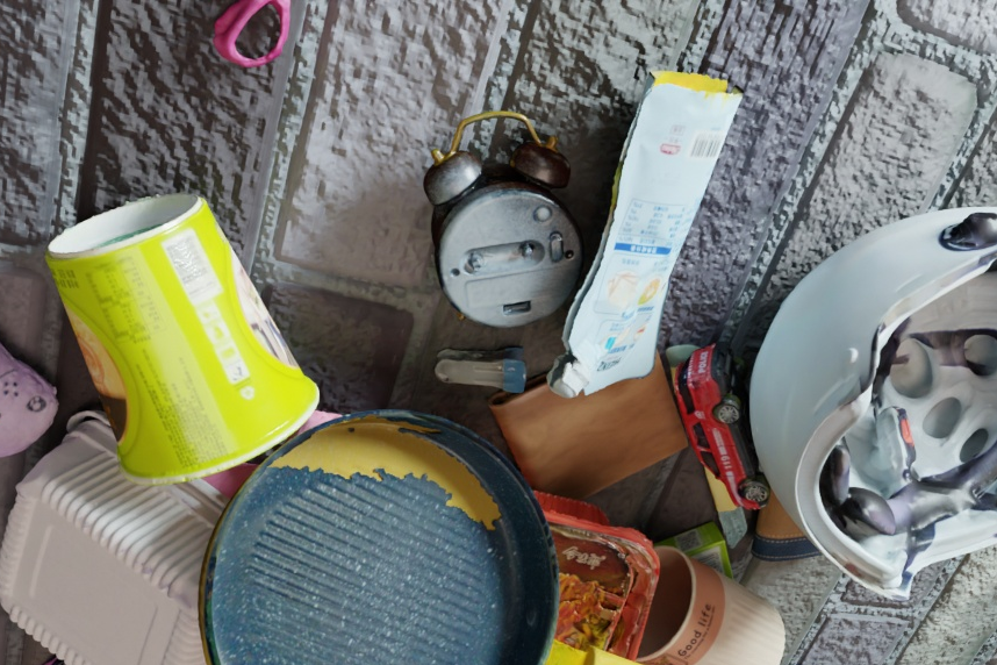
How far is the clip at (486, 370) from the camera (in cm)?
66.3
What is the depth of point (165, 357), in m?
0.500
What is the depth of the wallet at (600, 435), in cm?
71.0
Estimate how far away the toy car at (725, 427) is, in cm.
70.3
